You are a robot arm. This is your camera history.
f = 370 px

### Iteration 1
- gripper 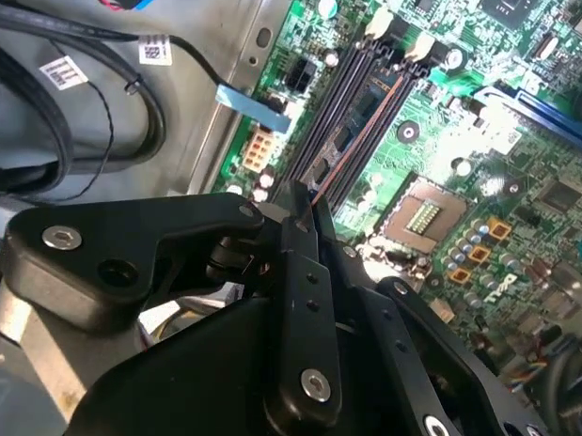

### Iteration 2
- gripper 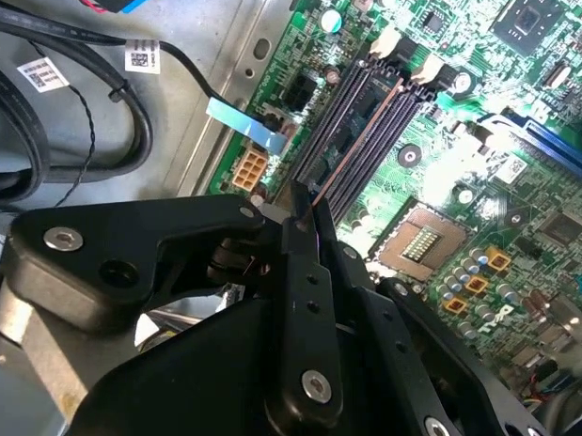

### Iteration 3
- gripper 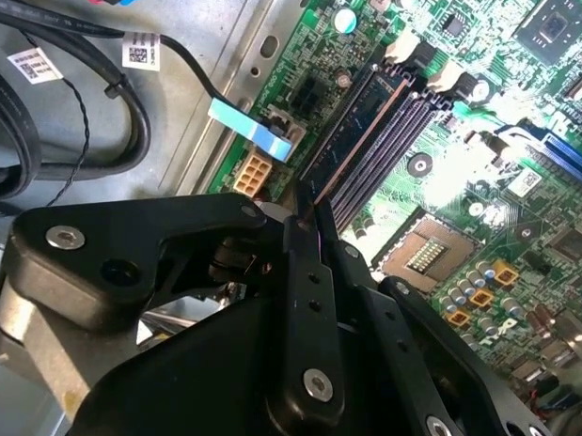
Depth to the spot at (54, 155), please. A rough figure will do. ~175 mm.
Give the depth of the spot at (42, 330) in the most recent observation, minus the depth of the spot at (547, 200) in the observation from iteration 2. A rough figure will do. -134 mm.
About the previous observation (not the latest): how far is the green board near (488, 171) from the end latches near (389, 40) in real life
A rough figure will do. ~90 mm.
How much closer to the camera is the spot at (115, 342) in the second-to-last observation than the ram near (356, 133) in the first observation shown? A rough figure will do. 117 mm.
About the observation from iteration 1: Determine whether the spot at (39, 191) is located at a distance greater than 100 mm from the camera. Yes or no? Yes.
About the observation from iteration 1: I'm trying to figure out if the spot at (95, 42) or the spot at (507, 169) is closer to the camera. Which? The spot at (95, 42).
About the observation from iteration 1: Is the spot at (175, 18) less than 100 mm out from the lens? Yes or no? No.
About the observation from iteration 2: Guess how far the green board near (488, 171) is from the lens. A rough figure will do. ~187 mm.
